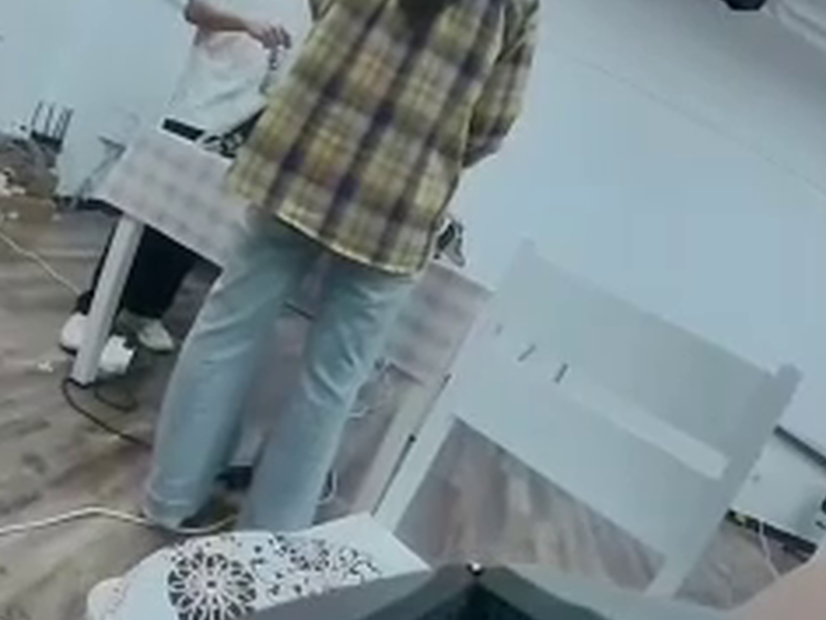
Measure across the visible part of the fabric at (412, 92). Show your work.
Physical span ≈ 40.5 cm
Endpoints: (314, 36), (499, 143)
Span in the image = √((499 - 314)² + (143 - 36)²) = 214 px
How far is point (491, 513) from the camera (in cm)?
177.7
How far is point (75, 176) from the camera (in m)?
2.77
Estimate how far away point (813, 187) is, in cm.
284.1
